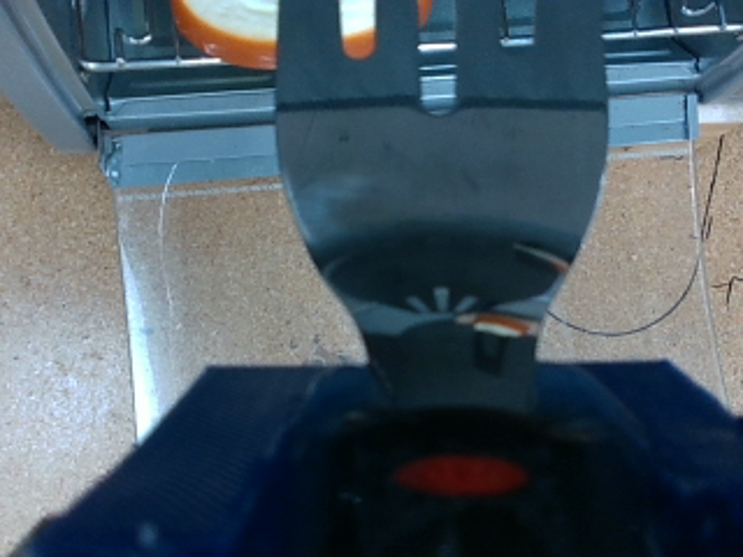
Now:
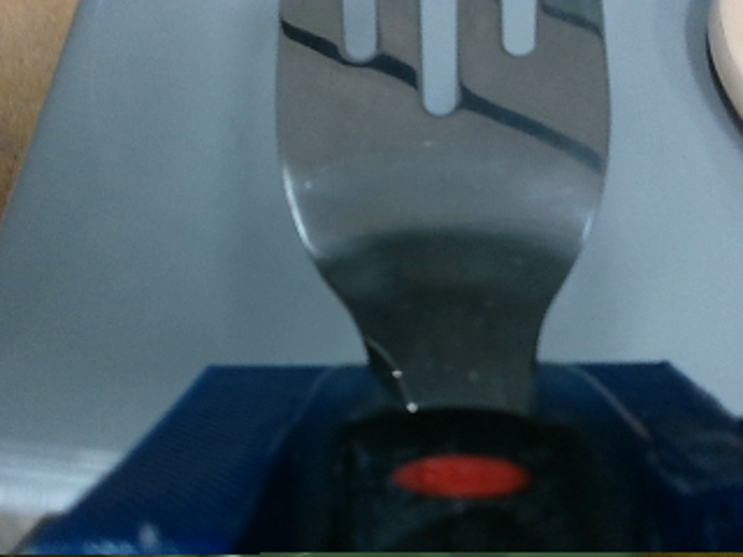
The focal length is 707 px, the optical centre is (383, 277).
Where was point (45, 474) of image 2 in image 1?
out of view
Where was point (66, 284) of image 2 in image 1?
out of view
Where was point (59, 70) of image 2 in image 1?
out of view
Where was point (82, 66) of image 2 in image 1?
out of view
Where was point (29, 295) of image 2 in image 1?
out of view
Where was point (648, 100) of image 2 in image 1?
out of view
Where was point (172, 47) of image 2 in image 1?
out of view
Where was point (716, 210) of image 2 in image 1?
out of view
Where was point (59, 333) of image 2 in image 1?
out of view
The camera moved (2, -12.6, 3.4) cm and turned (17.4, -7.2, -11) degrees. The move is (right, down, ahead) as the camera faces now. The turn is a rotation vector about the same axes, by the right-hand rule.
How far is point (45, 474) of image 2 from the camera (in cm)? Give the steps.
Match in image 1: out of view, so can't triangulate
Depth ≈ 15.9 cm
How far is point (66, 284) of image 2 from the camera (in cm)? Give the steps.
Match in image 1: out of view, so can't triangulate
Depth ≈ 17.7 cm
